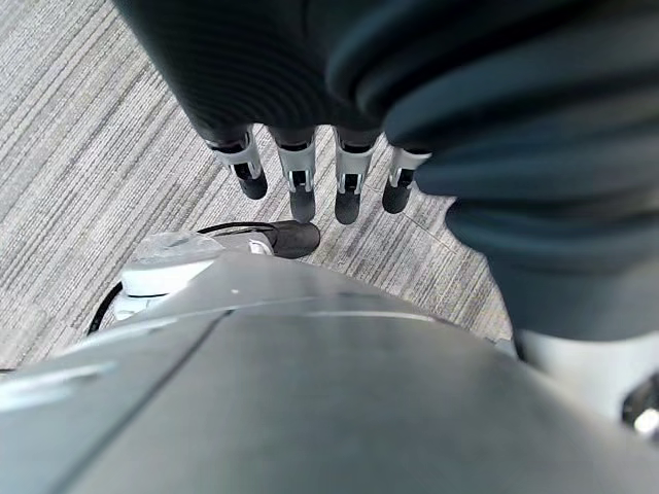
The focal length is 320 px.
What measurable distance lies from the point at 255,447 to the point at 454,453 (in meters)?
0.036

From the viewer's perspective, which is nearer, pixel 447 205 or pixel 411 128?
pixel 411 128

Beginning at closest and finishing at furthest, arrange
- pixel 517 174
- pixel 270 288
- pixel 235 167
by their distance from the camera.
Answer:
pixel 517 174
pixel 235 167
pixel 270 288

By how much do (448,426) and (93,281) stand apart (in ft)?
2.167

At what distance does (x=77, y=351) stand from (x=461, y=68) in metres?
0.138

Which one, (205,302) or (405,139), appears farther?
(205,302)

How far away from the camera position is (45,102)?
542 millimetres

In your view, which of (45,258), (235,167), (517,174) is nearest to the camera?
(517,174)

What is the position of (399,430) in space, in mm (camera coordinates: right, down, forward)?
(12, 32, 63)

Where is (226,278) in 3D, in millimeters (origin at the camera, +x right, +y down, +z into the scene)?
(-82, 9, 238)

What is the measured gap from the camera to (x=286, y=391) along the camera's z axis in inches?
2.91

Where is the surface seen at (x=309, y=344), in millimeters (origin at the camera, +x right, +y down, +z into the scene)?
(-8, 24, 98)

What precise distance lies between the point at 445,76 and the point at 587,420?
76mm

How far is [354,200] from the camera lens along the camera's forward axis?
0.192 meters

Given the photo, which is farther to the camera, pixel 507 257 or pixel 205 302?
pixel 205 302

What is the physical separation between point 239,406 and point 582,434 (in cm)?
7.2

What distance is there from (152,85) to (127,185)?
0.181 metres

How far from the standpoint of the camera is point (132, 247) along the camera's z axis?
1.846ft

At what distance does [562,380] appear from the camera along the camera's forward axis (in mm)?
74

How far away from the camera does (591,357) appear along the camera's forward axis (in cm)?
6.9

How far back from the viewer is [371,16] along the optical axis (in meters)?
0.052

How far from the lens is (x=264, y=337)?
0.104m

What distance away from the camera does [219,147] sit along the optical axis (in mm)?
123
